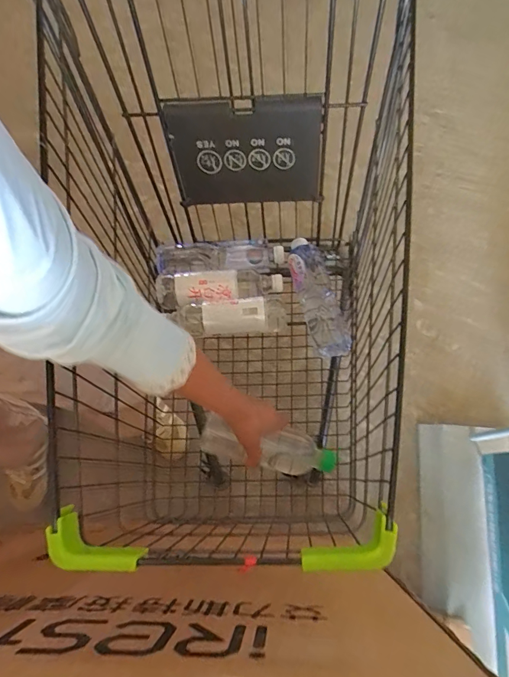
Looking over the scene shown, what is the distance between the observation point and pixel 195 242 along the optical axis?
2.491 feet

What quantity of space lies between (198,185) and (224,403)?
0.39 meters

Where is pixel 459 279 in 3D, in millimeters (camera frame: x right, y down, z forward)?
(610, -170, 1130)

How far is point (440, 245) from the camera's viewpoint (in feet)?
3.80

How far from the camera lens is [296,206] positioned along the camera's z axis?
0.69 metres

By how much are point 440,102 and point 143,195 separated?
3.975 ft

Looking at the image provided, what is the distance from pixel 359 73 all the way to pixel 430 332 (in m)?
0.73

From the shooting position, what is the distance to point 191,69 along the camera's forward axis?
54.5 centimetres

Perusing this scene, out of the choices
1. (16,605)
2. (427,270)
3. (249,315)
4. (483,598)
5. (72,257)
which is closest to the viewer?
(72,257)

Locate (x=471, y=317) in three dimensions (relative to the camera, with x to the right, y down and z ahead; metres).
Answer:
(0.625, -0.057, 1.082)

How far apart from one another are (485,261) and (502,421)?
1.559 feet

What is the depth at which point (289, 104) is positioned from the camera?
560mm

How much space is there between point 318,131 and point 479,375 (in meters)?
0.81

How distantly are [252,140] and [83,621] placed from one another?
2.104ft

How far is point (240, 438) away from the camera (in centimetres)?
48.4

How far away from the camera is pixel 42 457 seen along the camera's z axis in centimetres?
100.4

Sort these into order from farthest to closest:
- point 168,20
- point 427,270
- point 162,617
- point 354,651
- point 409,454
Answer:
point 427,270 > point 409,454 > point 168,20 > point 162,617 > point 354,651

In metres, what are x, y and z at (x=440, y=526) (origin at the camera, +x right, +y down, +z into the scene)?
(0.471, 0.476, 0.915)

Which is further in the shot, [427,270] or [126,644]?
[427,270]

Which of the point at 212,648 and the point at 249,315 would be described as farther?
the point at 249,315

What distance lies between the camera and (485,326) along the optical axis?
3.489 feet

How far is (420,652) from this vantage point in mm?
327
